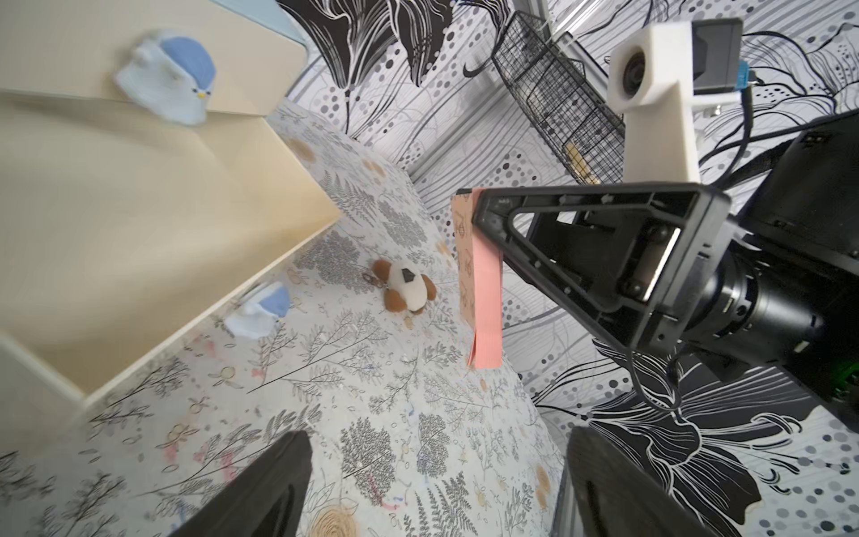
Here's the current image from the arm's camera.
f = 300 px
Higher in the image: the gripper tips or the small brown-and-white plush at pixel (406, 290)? The small brown-and-white plush at pixel (406, 290).
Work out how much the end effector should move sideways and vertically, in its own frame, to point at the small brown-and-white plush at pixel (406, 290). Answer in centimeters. Left 3.7 cm, down 11.9 cm.
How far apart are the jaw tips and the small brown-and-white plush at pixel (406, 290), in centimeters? Roughly 31.6 cm.
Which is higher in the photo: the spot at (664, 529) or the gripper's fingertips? The gripper's fingertips.
